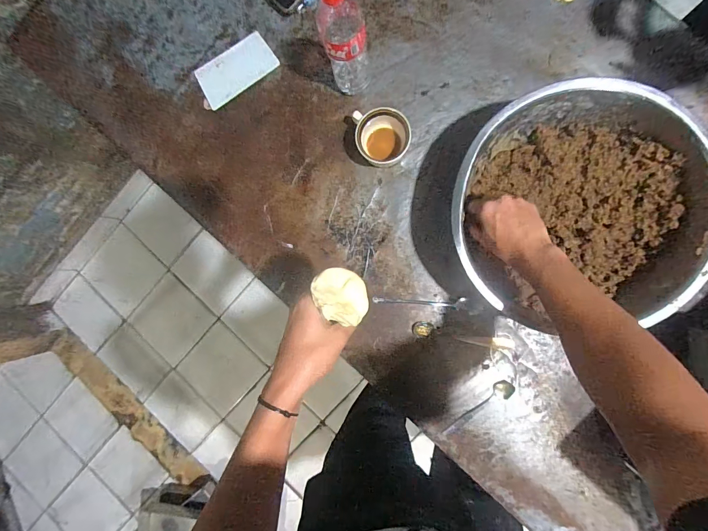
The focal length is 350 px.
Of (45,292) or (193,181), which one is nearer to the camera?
(193,181)

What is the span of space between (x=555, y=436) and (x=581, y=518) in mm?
143

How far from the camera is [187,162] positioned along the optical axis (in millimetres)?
684

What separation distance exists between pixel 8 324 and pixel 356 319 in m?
1.706

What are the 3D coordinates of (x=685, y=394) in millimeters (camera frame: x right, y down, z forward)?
(277, 108, 296)

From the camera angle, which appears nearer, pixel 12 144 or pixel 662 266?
pixel 662 266

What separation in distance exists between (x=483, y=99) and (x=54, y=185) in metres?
1.369

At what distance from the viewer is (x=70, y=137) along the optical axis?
3.649 feet

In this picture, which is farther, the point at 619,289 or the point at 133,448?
the point at 133,448

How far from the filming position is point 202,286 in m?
1.481

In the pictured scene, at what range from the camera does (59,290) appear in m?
1.522

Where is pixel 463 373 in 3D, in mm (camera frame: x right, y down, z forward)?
(195, 193, 631)

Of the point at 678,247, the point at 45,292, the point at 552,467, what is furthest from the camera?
the point at 45,292

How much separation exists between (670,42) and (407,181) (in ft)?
1.605

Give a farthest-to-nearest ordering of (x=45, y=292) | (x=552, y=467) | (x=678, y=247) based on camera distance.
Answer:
(x=45, y=292)
(x=552, y=467)
(x=678, y=247)

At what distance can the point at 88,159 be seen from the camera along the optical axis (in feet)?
4.010

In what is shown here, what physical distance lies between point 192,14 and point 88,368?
4.926 feet

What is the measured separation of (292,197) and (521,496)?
677 millimetres

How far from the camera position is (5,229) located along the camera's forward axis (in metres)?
1.192

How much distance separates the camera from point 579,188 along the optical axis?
565 mm

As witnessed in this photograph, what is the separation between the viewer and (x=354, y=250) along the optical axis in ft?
2.145

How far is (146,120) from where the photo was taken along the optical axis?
70.1 cm

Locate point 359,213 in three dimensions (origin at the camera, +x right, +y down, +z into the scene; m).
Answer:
(0.010, -0.097, 0.655)
